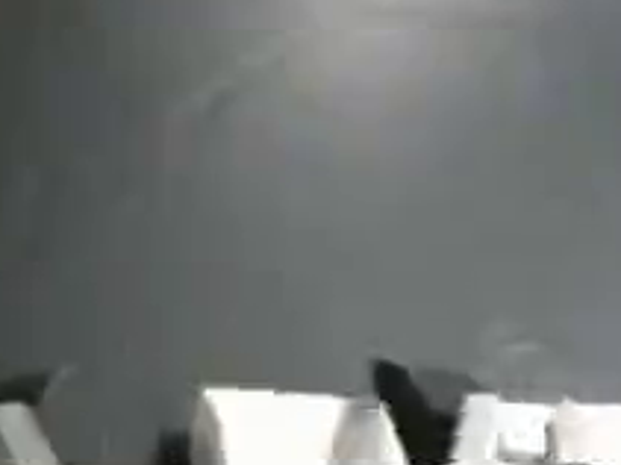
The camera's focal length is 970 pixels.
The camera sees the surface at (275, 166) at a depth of 316 millimetres.
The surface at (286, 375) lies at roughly 258 millimetres from the camera.
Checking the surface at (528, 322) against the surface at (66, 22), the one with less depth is the surface at (528, 322).
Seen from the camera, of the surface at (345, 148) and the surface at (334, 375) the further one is the surface at (345, 148).
